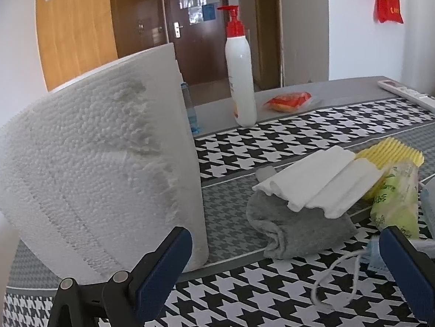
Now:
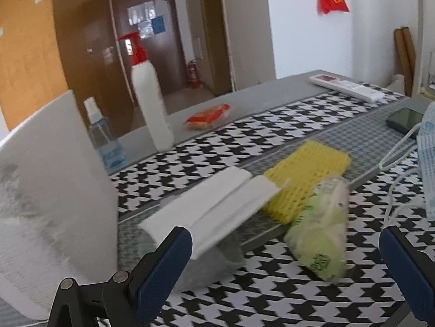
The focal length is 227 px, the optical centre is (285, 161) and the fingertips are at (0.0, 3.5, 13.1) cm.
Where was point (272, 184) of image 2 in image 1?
[374, 166]
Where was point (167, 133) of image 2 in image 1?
[252, 109]
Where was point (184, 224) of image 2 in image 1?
[314, 188]
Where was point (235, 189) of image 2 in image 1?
[348, 165]
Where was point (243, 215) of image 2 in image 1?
[362, 187]
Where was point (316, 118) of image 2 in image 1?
[391, 118]
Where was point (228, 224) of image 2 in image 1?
[352, 193]
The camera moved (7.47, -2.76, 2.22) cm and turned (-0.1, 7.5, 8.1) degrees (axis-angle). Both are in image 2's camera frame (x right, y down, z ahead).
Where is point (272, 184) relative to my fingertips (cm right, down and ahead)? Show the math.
Same point in image 1: (374, 166)
Lens distortion: too large to triangulate
Depth ≈ 20.7 cm
Right of the camera = (x - centre x) × depth / focal length = (272 - 285) × 20.7 / 227 = -1.2 cm
Down from the camera = (y - centre y) × depth / focal length = (184 - 161) × 20.7 / 227 = 2.1 cm
Offset = (right, down, depth) - fingertips = (-1.2, 2.1, 20.7) - (0.0, 3.5, 13.1) = (-1.2, -1.4, 7.6) cm
Is that point where the fingertips would close? no
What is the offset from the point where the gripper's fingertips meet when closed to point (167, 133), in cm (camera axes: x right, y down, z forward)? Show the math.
Same point in image 1: (252, 109)
Lens distortion: too large to triangulate
Depth ≈ 30.8 cm
Right of the camera ≈ -17.8 cm
Down from the camera ≈ -4.2 cm
Offset = (right, down, depth) - fingertips = (-17.8, -4.2, 30.8) - (0.0, 3.5, 13.1) = (-17.8, -7.7, 17.7) cm
Is that point where the fingertips would close? no
